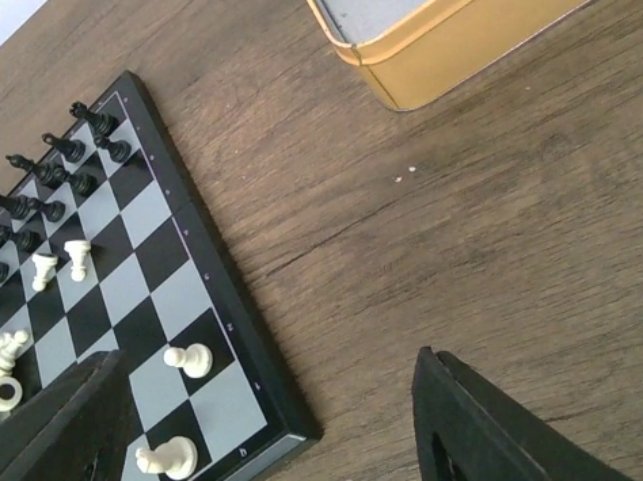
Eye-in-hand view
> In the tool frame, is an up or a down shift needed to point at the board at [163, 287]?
Down.
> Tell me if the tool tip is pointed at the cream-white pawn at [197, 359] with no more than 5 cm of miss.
No.
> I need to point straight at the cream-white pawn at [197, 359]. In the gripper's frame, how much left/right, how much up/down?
Left: 3.4 cm / down: 10.6 cm.
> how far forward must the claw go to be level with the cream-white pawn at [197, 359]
About 12.1 cm.
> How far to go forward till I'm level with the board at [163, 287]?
About 16.8 cm.
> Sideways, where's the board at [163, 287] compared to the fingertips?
Left: 5.8 cm.
